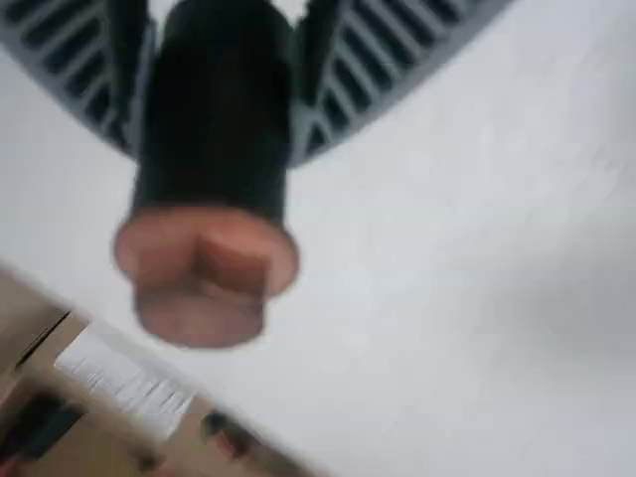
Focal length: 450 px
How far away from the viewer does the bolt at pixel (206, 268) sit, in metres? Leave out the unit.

0.096

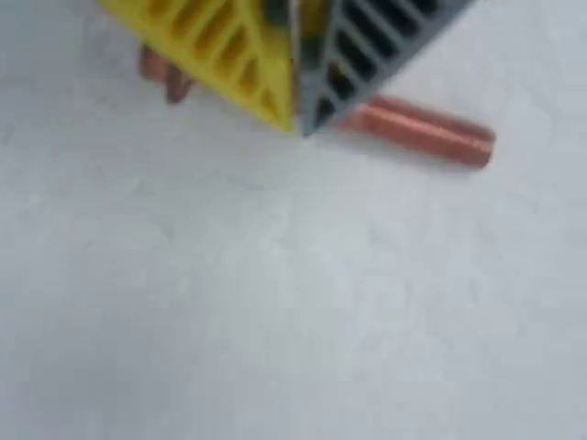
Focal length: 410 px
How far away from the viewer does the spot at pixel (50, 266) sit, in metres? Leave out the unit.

0.167

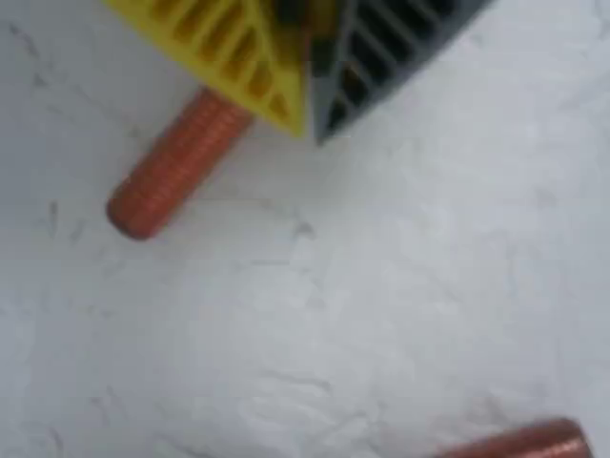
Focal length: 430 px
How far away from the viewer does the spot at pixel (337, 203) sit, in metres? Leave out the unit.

0.146

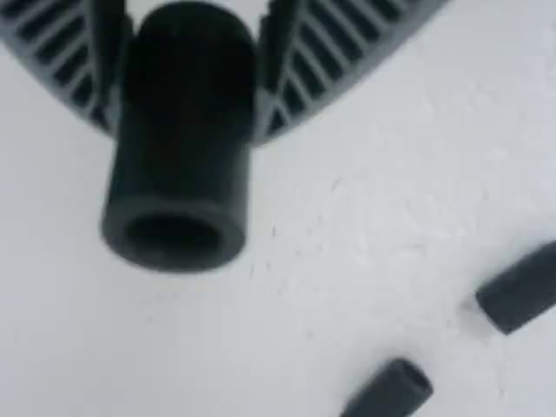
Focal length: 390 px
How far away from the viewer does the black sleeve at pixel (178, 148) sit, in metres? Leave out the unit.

0.058

